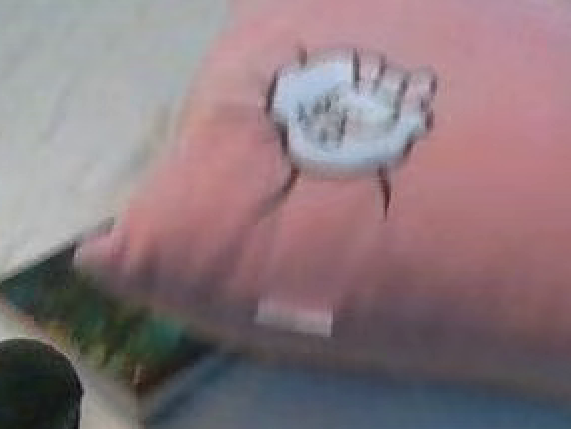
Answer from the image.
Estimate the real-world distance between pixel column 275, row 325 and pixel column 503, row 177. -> I get 10.2 cm.
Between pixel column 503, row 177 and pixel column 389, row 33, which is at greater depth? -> pixel column 389, row 33
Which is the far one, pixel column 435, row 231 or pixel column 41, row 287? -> That's pixel column 41, row 287.
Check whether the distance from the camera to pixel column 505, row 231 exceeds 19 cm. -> yes
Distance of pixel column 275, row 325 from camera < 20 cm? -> no
